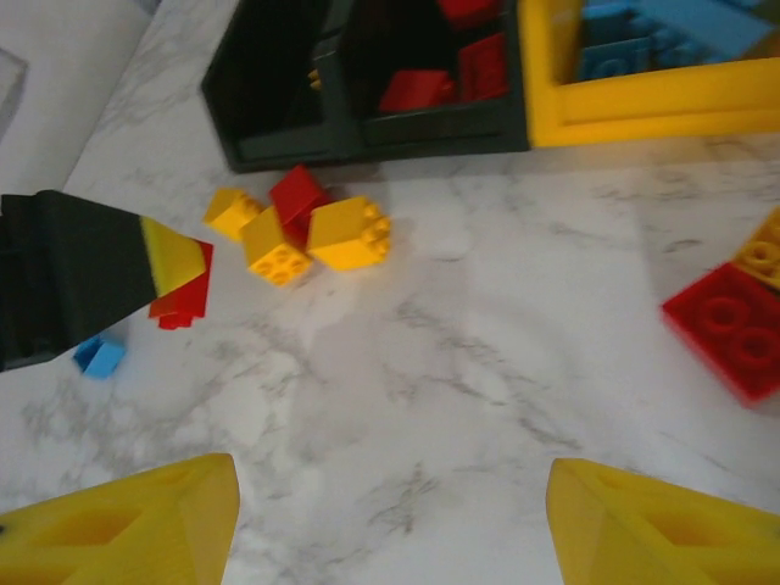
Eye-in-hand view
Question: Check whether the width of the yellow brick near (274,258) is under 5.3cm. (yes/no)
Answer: yes

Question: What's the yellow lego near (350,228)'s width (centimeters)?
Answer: 5.0

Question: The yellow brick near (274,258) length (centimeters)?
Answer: 4.9

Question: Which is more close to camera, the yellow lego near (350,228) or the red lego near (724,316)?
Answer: red lego

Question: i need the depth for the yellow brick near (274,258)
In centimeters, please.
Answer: 32.2

